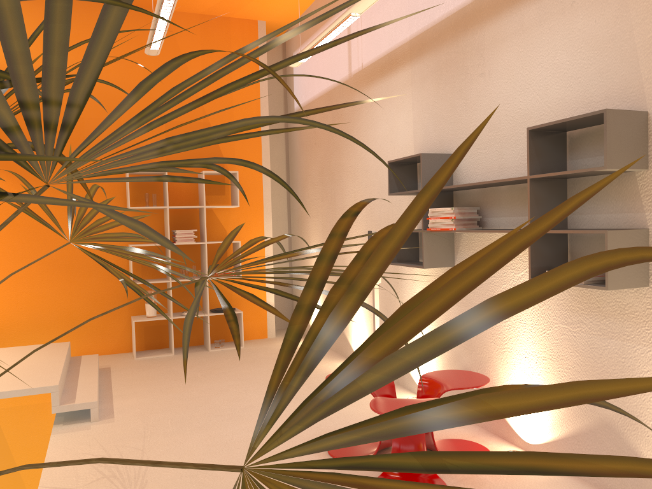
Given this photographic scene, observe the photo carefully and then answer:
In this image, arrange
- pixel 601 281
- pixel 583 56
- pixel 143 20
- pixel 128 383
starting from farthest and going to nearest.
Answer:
pixel 143 20, pixel 128 383, pixel 583 56, pixel 601 281

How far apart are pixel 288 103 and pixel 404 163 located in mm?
3325

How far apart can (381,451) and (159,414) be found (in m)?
1.75

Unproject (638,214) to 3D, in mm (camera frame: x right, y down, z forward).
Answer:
(1436, -136, 2597)

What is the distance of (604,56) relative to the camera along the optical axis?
273 cm

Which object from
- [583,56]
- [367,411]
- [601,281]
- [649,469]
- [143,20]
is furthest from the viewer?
[143,20]

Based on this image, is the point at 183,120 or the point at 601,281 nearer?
the point at 601,281

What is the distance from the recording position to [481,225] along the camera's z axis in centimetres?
367

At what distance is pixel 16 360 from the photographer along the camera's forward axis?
476cm

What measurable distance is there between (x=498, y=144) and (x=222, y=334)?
4.31 m

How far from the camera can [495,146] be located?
138 inches

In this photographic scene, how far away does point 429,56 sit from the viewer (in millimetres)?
4155

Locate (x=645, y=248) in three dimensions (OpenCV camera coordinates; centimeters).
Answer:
(35, 0, 62)

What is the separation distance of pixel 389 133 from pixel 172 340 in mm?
3263

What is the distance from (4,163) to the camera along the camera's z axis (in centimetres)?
583

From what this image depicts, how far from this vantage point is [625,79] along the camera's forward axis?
2.63 m

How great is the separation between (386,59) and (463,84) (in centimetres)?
118

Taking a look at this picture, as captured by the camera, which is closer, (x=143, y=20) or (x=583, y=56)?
(x=583, y=56)

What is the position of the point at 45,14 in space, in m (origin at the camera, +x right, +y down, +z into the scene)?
(-0.33, -0.27, 0.66)

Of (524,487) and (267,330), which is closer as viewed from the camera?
(524,487)

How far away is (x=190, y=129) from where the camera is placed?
6.52 meters

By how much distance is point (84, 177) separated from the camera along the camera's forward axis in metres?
0.95

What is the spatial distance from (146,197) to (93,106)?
1152mm
